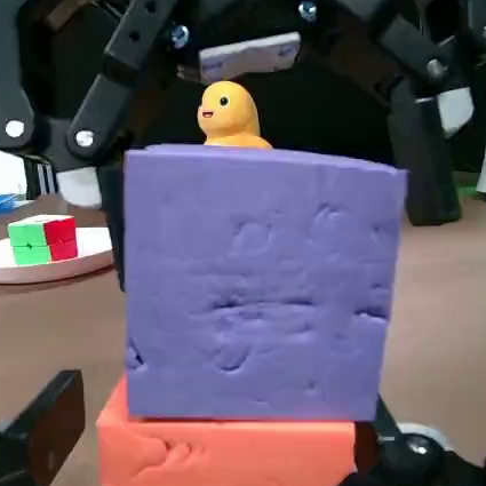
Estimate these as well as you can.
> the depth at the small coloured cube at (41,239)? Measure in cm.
I'd say 46.2 cm.
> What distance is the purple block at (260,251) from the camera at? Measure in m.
That's 0.095 m.
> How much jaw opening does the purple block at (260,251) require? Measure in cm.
It's about 5.8 cm across.
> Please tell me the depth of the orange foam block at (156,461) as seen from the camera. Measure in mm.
Looks like 103 mm.
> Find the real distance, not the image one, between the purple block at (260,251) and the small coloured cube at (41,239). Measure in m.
Around 0.424 m.
